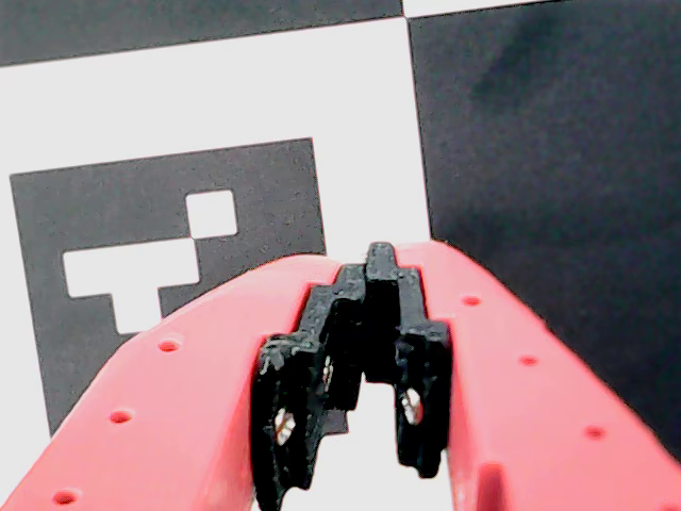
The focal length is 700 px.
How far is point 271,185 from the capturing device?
8.4cm

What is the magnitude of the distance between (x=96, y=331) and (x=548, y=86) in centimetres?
6.3

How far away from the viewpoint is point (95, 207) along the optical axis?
8.5cm

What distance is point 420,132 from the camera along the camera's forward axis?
8.3 cm

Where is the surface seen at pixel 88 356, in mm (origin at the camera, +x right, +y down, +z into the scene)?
(-35, 13, 88)

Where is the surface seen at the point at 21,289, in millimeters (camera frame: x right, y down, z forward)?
(-44, 5, 87)

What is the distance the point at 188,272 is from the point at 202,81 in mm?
23

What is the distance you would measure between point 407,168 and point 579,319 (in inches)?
1.10

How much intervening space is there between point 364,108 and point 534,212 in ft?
0.08

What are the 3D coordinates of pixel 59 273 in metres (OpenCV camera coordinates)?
(-0.039, 0.003, 0.086)

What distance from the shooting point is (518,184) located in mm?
83

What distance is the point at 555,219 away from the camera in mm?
83

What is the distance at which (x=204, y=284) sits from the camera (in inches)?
3.38

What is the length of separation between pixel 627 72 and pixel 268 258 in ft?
0.16

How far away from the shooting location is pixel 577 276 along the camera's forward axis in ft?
0.27

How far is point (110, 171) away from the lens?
0.279 ft

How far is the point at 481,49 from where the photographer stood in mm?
81
